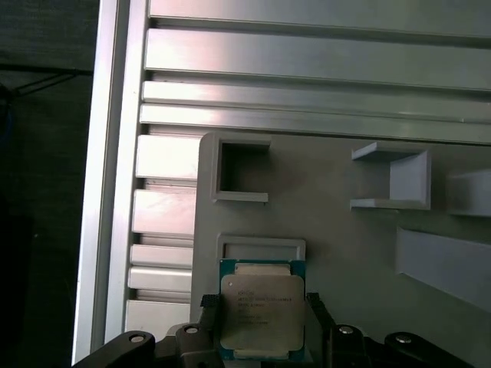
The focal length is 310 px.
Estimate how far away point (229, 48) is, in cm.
22.4
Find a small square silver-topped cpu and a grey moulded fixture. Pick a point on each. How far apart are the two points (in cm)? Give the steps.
Small square silver-topped cpu: pixel (263, 323), depth ≈ 15.1 cm
Grey moulded fixture: pixel (408, 162), depth ≈ 19.0 cm
Offset in the image plane ≈ 12.5 cm
Depth offset = 19.0 − 15.1 = 3.9 cm
Straight-line distance = √(offset in the image plane² + depth offset²) = √(12.5² + 3.9²) = 13.1 cm
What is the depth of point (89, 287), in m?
0.218
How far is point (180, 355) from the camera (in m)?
0.093
